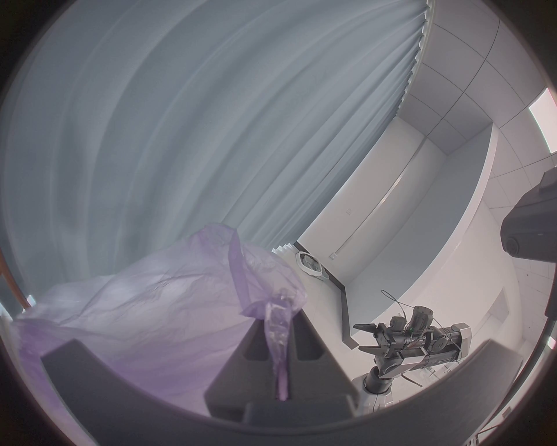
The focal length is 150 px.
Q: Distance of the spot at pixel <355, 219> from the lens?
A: 2.03 metres.
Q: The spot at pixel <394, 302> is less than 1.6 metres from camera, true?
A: Yes.
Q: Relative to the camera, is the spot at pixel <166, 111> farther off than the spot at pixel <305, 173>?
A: No.
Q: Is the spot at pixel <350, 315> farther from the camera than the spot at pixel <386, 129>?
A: No.
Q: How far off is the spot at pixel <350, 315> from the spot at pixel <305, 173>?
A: 1.48 metres.
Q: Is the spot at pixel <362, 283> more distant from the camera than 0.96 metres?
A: Yes.
